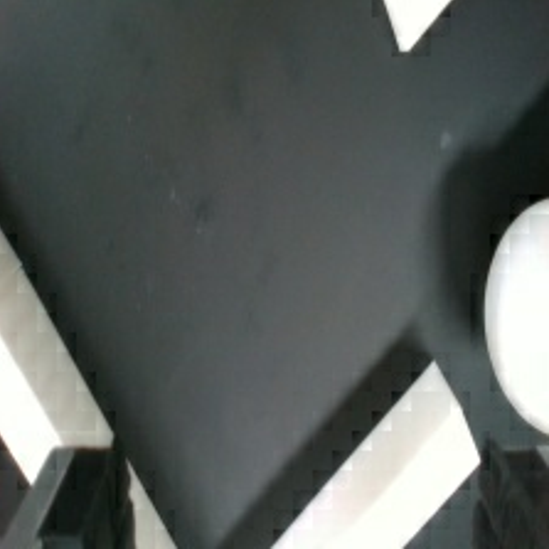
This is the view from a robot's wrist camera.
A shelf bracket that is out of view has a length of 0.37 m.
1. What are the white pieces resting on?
A dark grey surface
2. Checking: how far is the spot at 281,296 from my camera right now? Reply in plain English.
Estimated at 20.2 centimeters.
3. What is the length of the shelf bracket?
0.37 m
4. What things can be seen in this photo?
White strips, a white rounded object, a white pointed piece, dark gripper parts
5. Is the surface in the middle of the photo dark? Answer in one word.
Yes
